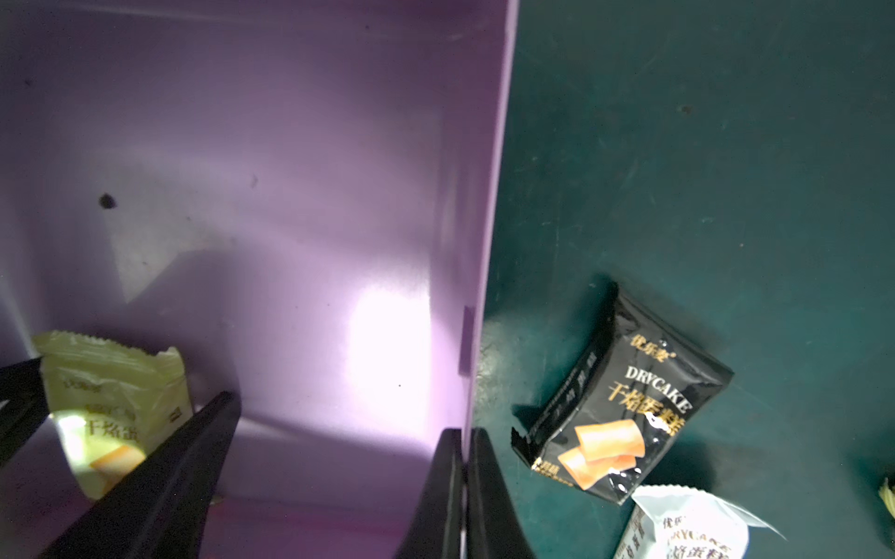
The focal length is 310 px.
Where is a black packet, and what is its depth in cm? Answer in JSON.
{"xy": [624, 402], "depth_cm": 11.5}
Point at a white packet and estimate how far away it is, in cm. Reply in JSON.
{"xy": [678, 527], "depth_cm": 13.1}
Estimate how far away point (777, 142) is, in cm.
10.5
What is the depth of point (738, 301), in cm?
12.0
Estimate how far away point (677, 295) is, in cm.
12.1
